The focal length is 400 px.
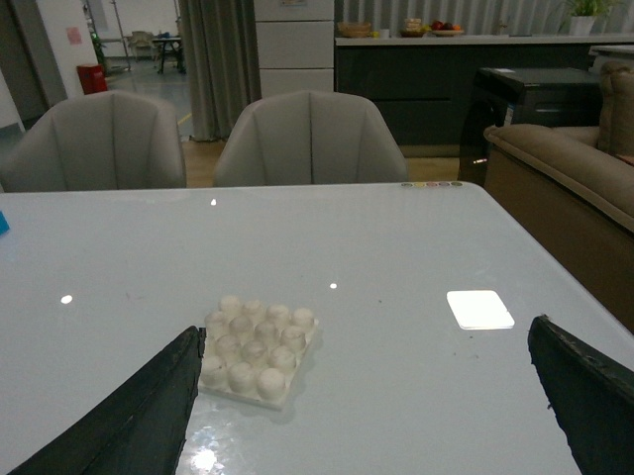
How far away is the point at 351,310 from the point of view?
1.692 feet

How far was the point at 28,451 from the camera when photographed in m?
0.350

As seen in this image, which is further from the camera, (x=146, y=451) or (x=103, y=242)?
(x=103, y=242)

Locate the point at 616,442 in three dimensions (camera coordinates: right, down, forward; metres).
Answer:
(0.057, 0.038, 0.074)

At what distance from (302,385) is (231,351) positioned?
0.093 metres

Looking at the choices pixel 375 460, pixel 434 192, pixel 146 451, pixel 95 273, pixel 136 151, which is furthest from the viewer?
pixel 136 151

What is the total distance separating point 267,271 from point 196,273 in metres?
0.107

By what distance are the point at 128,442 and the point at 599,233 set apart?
4.070 ft

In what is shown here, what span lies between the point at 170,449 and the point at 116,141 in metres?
1.065

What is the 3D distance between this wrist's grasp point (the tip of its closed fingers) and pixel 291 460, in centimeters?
29.8

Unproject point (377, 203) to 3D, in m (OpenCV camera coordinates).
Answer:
(0.124, -0.080, 0.811)

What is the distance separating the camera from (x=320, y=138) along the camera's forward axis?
961mm

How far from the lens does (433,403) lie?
1.292 feet

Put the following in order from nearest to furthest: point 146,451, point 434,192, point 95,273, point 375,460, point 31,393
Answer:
point 146,451 < point 375,460 < point 31,393 < point 95,273 < point 434,192

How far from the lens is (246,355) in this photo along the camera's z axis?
44.2 cm

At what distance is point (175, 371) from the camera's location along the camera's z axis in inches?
3.30

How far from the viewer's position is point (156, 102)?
981 millimetres

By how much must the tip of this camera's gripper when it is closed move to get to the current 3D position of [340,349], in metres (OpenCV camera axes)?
(0.019, 0.101, 0.354)

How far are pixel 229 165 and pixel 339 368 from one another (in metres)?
0.616

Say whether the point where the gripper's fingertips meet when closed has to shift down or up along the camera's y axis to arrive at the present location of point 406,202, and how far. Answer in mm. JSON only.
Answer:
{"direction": "up", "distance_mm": 105}

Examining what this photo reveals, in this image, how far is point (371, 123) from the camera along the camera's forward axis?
37.15 inches

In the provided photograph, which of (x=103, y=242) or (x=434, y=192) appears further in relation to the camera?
(x=434, y=192)

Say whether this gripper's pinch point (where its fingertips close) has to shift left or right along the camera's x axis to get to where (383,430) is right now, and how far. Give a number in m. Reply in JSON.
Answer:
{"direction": "right", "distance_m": 0.054}

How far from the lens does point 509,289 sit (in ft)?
1.816

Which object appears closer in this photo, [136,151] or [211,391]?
[211,391]

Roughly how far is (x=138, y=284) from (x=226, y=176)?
40.1cm

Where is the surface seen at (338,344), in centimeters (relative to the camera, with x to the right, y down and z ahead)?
(2.5, 12.0, 46.2)
